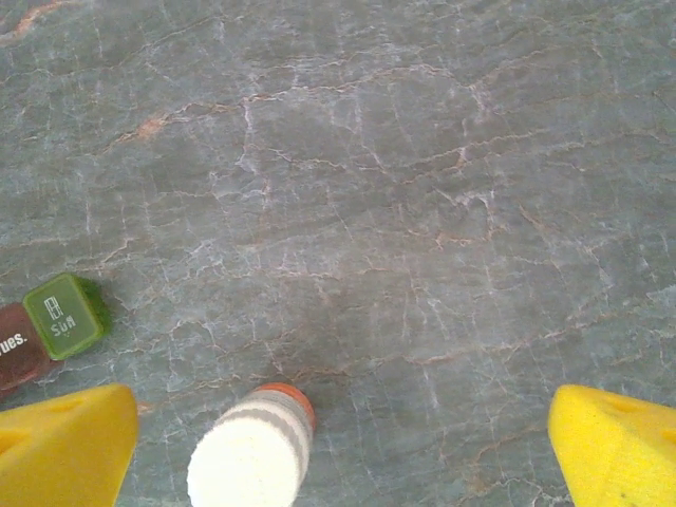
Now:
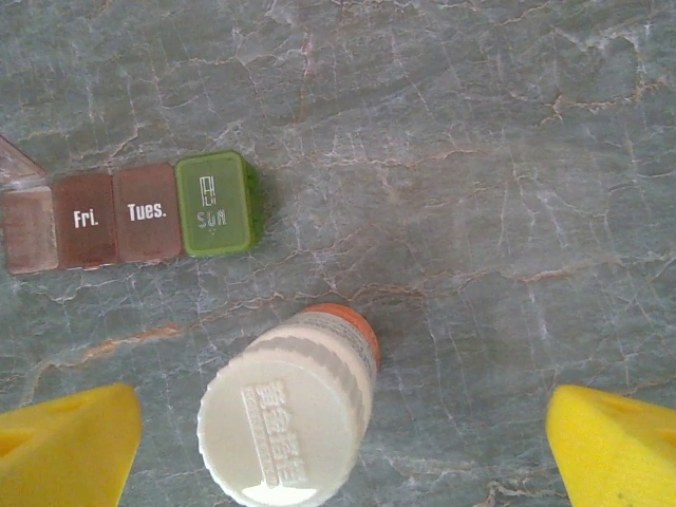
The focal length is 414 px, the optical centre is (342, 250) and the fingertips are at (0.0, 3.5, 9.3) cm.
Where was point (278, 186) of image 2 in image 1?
[239, 290]
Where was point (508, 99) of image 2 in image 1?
[407, 234]
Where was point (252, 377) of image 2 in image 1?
[231, 437]
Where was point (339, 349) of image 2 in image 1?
[287, 417]
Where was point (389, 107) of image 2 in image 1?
[324, 235]
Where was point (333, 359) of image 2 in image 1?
[283, 424]
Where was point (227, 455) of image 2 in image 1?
[211, 494]
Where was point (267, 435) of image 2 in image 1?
[240, 477]
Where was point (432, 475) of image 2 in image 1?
out of view
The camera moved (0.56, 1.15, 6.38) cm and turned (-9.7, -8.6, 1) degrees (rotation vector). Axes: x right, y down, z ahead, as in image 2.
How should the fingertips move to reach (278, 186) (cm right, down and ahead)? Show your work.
In image 1: (239, 290)
Lens distortion: small
With the camera's turn undone = (239, 290) rotated by (9.7, 8.6, -1) degrees = (303, 221)
Disparity in y = 221 − 186 = 35 px
Pixels from centre = 221 − 250 = -29 px
Depth = (focal length × move down − pixels from centre × move ahead) ÷ disparity = (414 × 1.15 − (-29) × 6.38) ÷ 35 = (476.1 − (-185.02)) ÷ 35 = 661.12 ÷ 35 = 18.9 cm
Right of the camera = (x − centre x) × depth ÷ focal length = (278 − 342) × 18.9 ÷ 414 = -2.9 cm
Down from the camera = (y − centre y) × depth ÷ focal length = (186 − 250) × 18.9 ÷ 414 = -2.9 cm
From the fingertips = (right, down, depth) − fingertips = (-2.9, -2.9, 18.9) − (0.0, 3.5, 9.3) = (-2.9, -6.4, 9.6) cm
Would the fingertips close on that exact spot? no
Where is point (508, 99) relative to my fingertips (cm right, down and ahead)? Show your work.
In image 1: (407, 234)
Lens distortion: small
With the camera's turn undone = (407, 234) rotated by (9.7, 8.6, -1) degrees = (474, 159)
Disparity in y = 159 − 99 = 60 px
Pixels from centre = 159 − 250 = -91 px
Depth = (focal length × move down − pixels from centre × move ahead) ÷ disparity = (414 × 1.15 − (-91) × 6.38) ÷ 60 = (476.1 − (-580.58)) ÷ 60 = 1056.68 ÷ 60 = 17.6 cm
Right of the camera = (x − centre x) × depth ÷ focal length = (508 − 342) × 17.6 ÷ 414 = 7.1 cm
Down from the camera = (y − centre y) × depth ÷ focal length = (99 − 250) × 17.6 ÷ 414 = -6.4 cm
From the fingertips = (right, down, depth) − fingertips = (7.1, -6.4, 17.6) − (0.0, 3.5, 9.3) = (7.1, -9.9, 8.3) cm
Would the fingertips close on that exact spot? no
